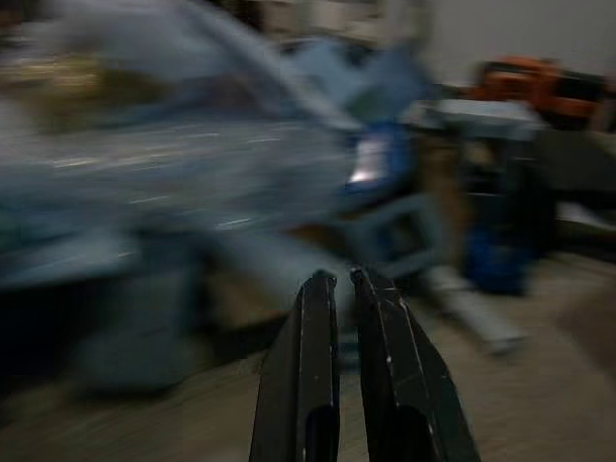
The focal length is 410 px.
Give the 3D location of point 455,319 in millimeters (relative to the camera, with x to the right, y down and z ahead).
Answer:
(95, 57, 262)

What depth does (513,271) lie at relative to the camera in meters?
0.294

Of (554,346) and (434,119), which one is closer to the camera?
(554,346)

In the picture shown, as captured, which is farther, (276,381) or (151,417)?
(151,417)

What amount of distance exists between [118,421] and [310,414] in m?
0.171

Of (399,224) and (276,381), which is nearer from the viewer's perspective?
(276,381)

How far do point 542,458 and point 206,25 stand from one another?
0.296m

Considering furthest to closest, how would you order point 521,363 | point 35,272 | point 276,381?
point 521,363 → point 35,272 → point 276,381

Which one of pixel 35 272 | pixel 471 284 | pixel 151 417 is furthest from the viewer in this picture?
pixel 471 284

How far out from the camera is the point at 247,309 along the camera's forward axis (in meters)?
0.222

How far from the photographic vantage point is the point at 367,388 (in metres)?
0.076

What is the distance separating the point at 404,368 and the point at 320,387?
0.015 meters

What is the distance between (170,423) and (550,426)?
0.624ft

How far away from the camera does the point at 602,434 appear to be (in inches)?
8.12

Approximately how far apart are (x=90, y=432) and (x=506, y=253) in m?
0.287

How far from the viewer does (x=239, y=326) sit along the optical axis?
0.223 m

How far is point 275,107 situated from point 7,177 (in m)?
0.136

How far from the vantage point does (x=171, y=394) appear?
20.9cm

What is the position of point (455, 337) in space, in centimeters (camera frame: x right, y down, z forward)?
(9.1, 6.5, 25.2)

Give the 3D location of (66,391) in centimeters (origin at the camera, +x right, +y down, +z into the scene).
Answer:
(-11.9, 8.0, 20.6)

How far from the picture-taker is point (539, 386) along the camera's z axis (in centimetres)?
22.6

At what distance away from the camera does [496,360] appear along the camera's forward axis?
240mm

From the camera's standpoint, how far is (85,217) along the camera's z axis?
18.2 cm
